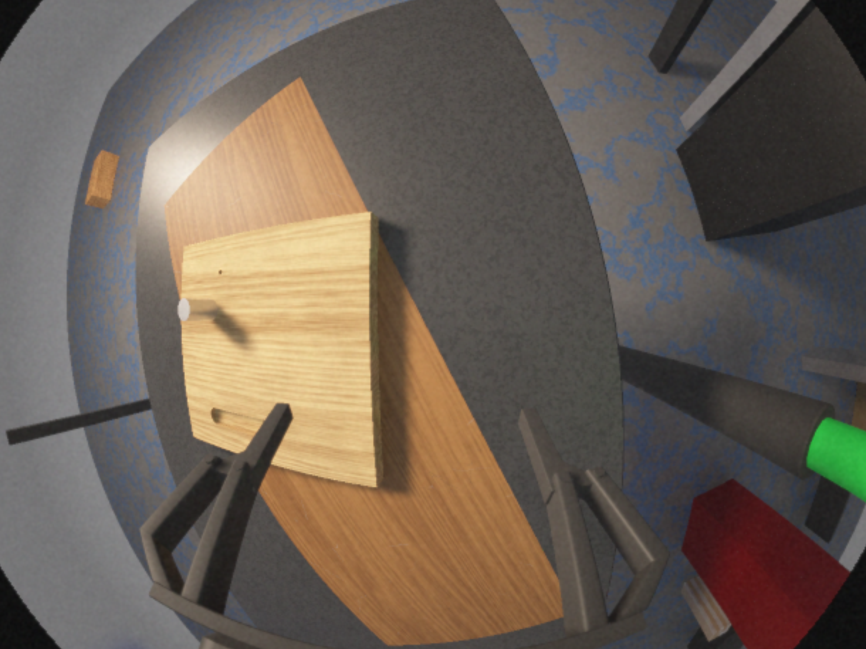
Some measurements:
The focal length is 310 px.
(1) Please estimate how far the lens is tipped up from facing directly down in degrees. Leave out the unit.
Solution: 10
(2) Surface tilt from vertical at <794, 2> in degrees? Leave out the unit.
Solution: 0
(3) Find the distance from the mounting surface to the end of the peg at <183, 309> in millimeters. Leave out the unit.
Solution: 33
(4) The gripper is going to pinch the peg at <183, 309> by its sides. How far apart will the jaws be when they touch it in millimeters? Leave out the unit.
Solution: 19
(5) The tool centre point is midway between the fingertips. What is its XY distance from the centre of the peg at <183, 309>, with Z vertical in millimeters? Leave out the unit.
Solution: 203
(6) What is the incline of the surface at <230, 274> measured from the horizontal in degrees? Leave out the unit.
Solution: 0
